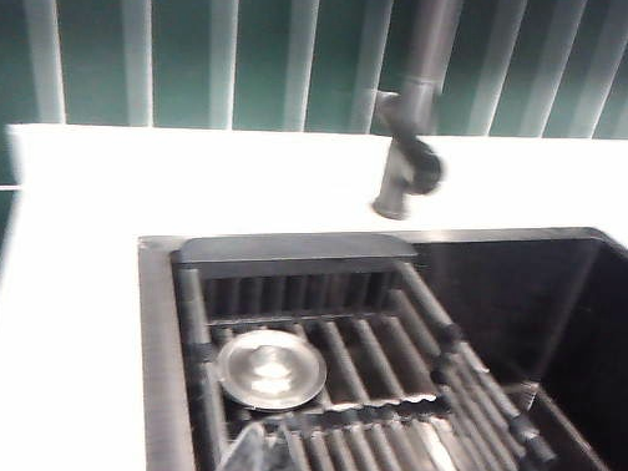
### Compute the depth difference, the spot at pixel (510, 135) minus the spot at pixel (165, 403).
35.4 centimetres

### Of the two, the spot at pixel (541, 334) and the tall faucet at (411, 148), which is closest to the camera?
The tall faucet at (411, 148)

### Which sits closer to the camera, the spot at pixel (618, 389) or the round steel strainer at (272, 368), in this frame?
The round steel strainer at (272, 368)

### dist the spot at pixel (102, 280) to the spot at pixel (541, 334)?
48.2 centimetres

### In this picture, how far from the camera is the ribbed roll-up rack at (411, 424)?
43.6 centimetres

